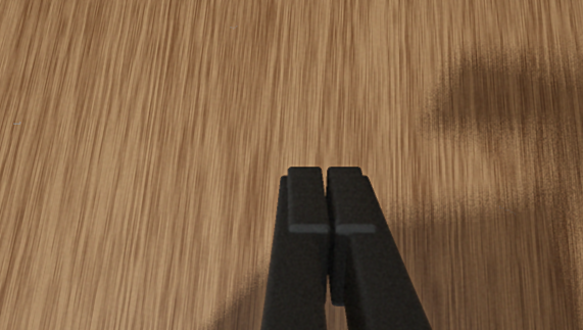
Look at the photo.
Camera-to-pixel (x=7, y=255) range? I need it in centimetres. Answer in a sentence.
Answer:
The range from the camera to pixel (x=7, y=255) is 18.0 centimeters.
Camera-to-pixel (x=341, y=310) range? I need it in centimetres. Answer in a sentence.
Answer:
The range from the camera to pixel (x=341, y=310) is 17.2 centimeters.
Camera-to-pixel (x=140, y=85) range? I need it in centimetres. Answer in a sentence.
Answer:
The range from the camera to pixel (x=140, y=85) is 19.8 centimeters.
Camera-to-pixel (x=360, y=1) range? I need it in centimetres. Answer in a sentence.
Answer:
The range from the camera to pixel (x=360, y=1) is 20.7 centimeters.
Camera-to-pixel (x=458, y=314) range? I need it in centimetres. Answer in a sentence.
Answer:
The range from the camera to pixel (x=458, y=314) is 17.0 centimeters.
